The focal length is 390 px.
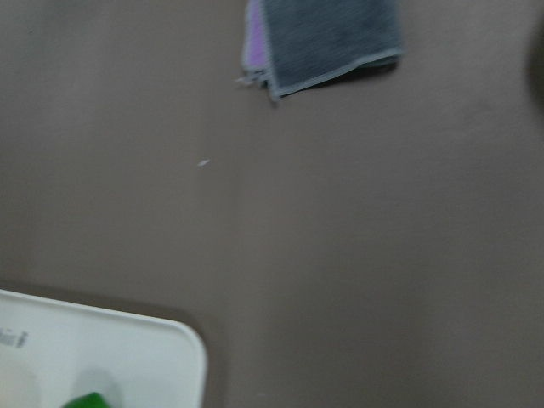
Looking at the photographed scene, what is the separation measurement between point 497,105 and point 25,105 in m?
0.44

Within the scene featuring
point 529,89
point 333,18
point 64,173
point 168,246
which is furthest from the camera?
point 64,173

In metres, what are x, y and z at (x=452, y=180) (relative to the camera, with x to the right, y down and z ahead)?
(0.133, -0.016, 0.290)

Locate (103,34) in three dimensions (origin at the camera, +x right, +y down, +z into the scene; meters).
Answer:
(-0.171, -0.170, 0.396)

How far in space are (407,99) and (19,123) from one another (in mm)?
385

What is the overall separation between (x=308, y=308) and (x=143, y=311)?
0.481 feet

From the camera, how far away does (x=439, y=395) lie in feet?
0.90

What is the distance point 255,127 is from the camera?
0.34 meters

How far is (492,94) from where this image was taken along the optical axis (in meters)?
0.29

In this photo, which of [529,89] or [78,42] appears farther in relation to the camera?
[78,42]

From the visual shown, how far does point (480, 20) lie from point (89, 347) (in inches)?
16.67

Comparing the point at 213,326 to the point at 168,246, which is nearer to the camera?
the point at 213,326

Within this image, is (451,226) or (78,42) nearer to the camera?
(451,226)

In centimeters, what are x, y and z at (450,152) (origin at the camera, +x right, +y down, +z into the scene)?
(13.2, -3.7, 29.3)

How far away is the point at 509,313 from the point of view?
27.0 centimetres

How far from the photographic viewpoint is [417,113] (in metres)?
0.30

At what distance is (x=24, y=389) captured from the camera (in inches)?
14.39

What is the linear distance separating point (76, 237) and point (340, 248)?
9.77 inches

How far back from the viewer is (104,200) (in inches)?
14.59

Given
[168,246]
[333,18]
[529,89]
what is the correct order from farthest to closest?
[168,246] > [333,18] > [529,89]

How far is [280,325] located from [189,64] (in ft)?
0.81

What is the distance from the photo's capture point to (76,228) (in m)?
0.38

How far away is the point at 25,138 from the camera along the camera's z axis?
406mm
